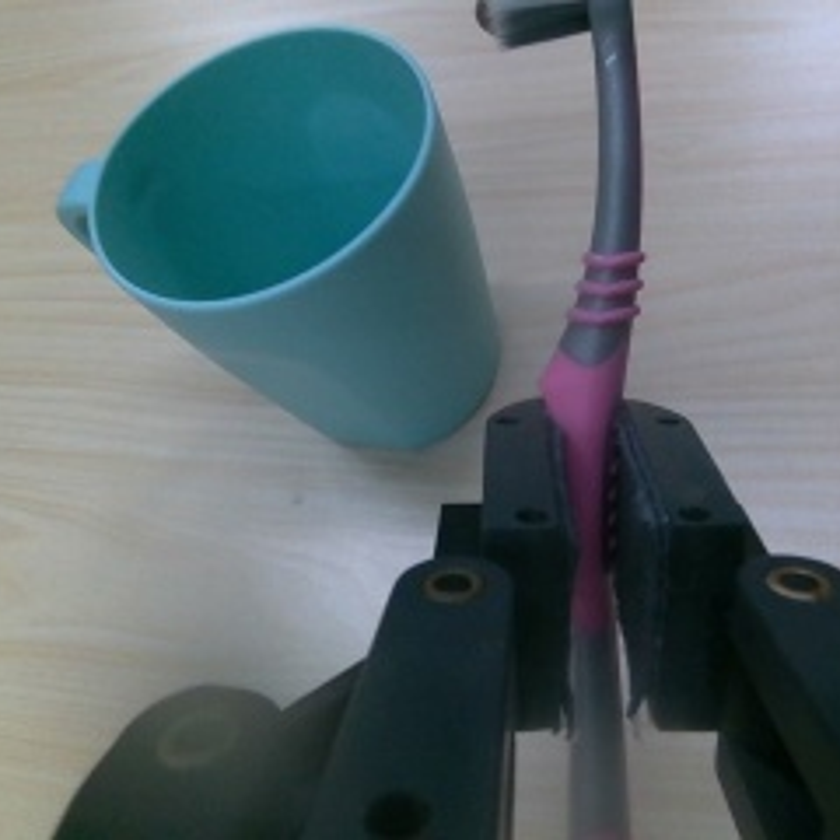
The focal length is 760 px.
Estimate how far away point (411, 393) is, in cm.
21.4
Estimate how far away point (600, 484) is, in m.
0.099
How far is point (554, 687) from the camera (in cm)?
8.2
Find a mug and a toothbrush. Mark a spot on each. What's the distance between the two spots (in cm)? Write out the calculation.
Mug: at (292, 239), depth ≈ 24.2 cm
Toothbrush: at (589, 376), depth ≈ 9.5 cm
Difference in the image plane ≈ 9.6 cm
Depth difference = 24.2 - 9.5 = 14.7 cm
Total distance = sqrt(difference in the image plane^2 + depth difference^2) = sqrt(9.6^2 + 14.7^2) = 17.6 cm
